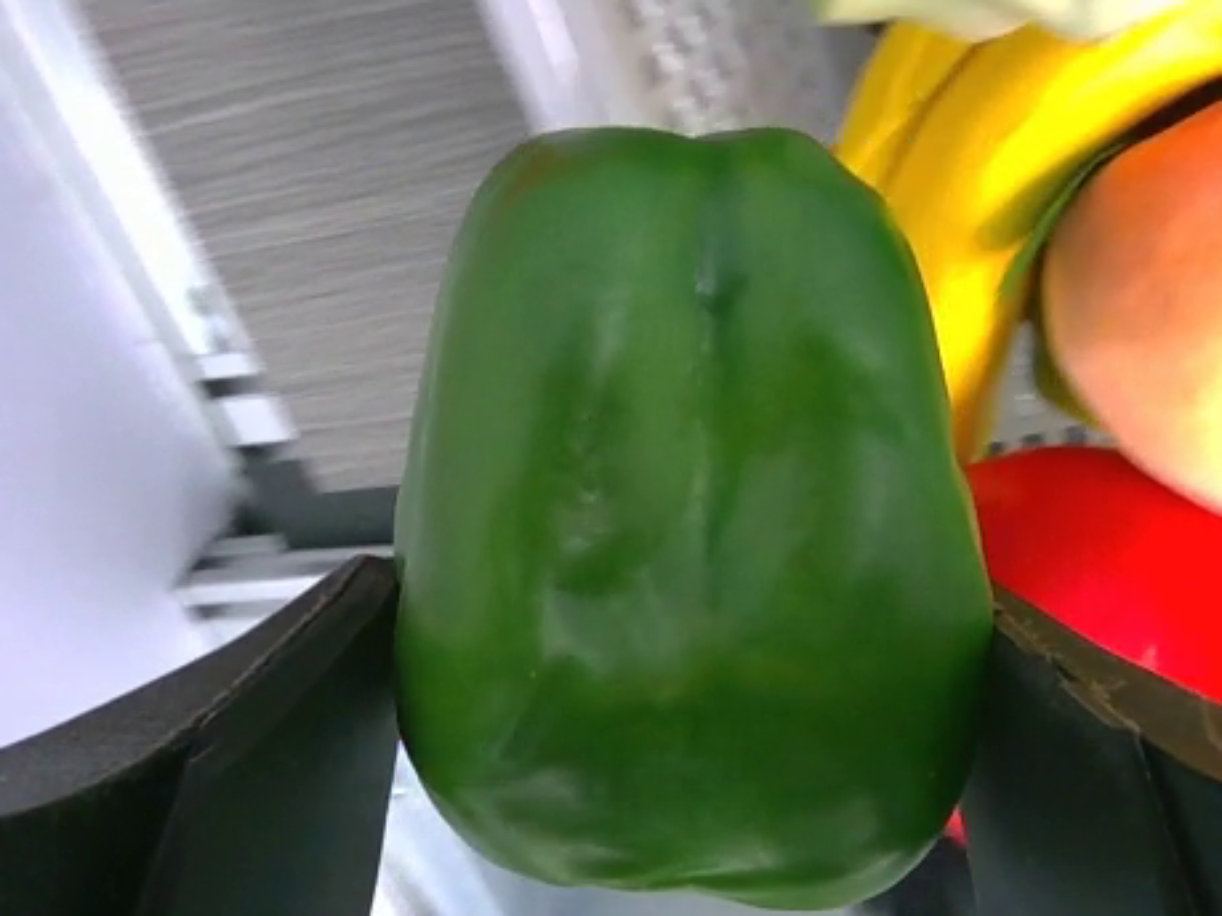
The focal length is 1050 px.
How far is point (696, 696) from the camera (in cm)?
10.5
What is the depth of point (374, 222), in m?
0.310
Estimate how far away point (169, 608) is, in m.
0.412
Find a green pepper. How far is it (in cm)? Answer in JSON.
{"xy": [698, 603], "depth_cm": 10.4}
